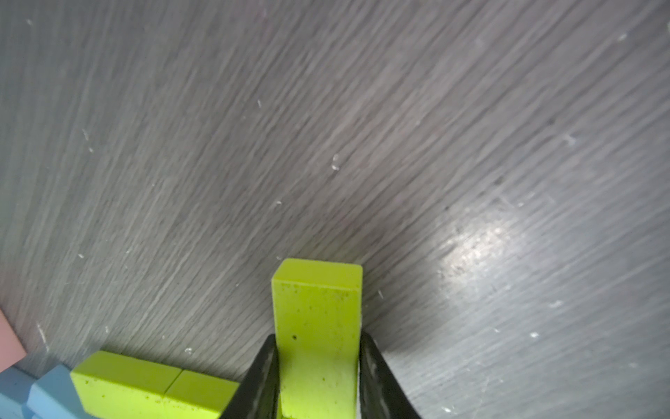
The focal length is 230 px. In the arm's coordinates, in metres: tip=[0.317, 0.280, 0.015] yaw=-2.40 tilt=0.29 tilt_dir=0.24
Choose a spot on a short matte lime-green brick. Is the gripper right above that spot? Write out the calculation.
Short matte lime-green brick: pixel (317, 308)
Going straight down, the gripper lands at: (326, 344)
Gap right in the picture ≈ 0.000 m
Gap up in the picture ≈ 0.027 m
Picture right, in the arm's axes = (cos(yaw), sin(yaw)) = (cos(-2.40), sin(-2.40)) = (-0.737, -0.675)
Picture up, in the arm's axes = (-sin(yaw), cos(yaw)) = (0.675, -0.737)
Move = gap right × picture right + gap up × picture up = 0.000 × (-0.737, -0.675) + 0.027 × (0.675, -0.737) = (0.018, -0.020) m
Target = tip + move = (0.317, 0.280) + (0.018, -0.020) = (0.335, 0.260) m
Length of the move = √(0.018² + (-0.020)²) = 0.027 m
Lined up (within 0.02 m)? 0.027 ≥ 0.02, so no
